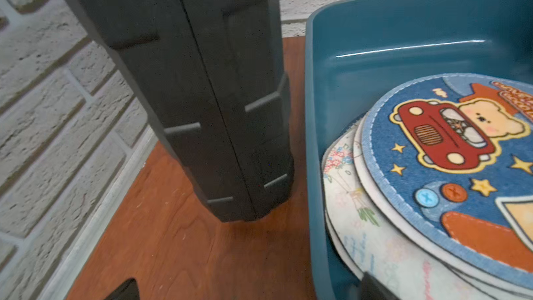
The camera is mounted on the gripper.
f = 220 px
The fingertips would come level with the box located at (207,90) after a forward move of 3.1cm.
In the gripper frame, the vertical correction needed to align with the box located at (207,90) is 6.9cm up.
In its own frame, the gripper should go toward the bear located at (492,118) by 19.3cm to the right and 3.4cm up.
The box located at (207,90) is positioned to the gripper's left.
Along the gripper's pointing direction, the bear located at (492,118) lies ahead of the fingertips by 10.8cm.
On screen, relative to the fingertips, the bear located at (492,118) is higher.
